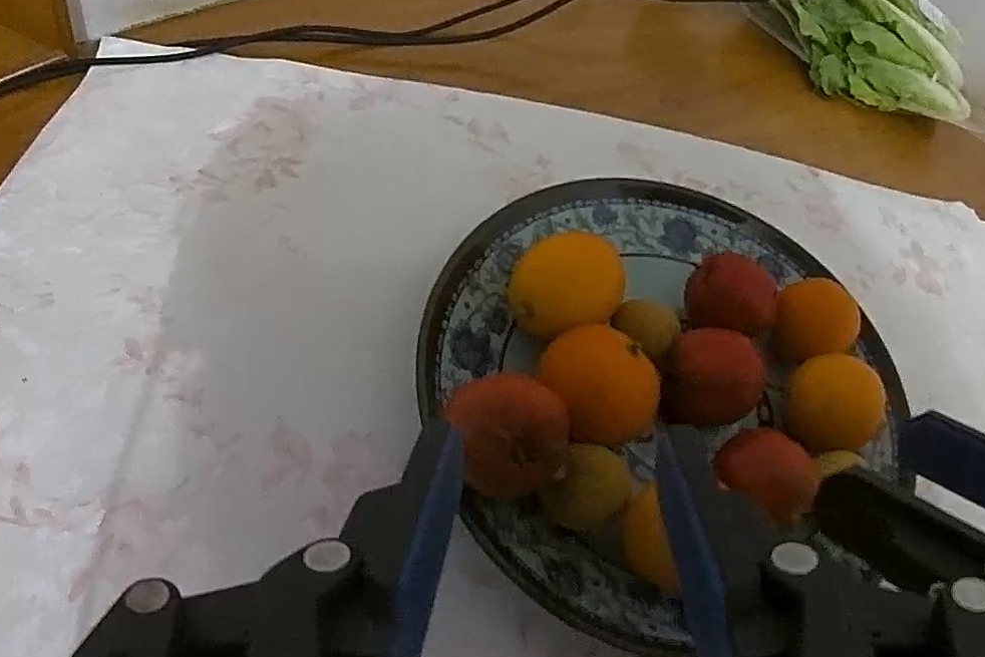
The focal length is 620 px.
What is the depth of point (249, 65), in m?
0.26
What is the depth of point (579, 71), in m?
0.33
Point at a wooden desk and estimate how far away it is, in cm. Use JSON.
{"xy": [680, 48], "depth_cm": 38.0}
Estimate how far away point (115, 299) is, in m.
0.17
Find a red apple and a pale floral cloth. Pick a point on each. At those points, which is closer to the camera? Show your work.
Red apple: at (510, 429), depth ≈ 13.9 cm
Pale floral cloth: at (128, 349), depth ≈ 15.9 cm
Depths: 13.9 < 15.9
Answer: red apple
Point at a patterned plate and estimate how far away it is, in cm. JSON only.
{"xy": [479, 319], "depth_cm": 19.0}
